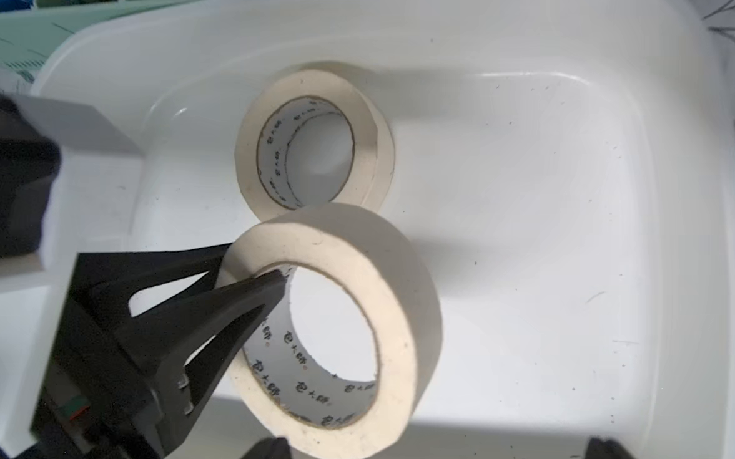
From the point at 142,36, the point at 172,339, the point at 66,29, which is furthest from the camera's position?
the point at 66,29

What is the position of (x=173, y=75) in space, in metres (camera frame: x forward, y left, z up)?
(0.384, 0.156, 0.120)

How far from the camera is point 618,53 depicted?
239mm

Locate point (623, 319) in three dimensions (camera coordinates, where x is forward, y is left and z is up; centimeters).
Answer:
(26.3, -17.6, -5.8)

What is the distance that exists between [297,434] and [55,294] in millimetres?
126

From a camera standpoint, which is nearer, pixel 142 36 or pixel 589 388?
pixel 589 388

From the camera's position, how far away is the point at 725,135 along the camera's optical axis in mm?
177

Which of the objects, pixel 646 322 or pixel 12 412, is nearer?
pixel 12 412

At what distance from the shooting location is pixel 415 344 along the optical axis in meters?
0.18

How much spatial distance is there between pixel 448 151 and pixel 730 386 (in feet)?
0.72

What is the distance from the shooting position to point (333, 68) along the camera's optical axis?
0.35 meters

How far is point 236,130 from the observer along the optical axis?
1.296ft

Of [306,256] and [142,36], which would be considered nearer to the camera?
[306,256]

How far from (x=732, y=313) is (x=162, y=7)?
38.4 cm

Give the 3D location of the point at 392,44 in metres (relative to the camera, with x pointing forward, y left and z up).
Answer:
(0.304, -0.020, 0.125)

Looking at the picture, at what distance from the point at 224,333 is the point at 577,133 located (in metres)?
0.25

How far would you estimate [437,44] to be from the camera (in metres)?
0.30

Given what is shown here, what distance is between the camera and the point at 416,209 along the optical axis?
1.070 feet

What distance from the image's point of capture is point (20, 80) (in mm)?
505

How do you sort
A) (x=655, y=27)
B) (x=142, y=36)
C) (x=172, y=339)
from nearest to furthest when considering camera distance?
(x=172, y=339)
(x=655, y=27)
(x=142, y=36)

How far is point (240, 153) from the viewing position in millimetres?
358

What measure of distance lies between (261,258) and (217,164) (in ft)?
0.71

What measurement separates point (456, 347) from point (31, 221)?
252mm
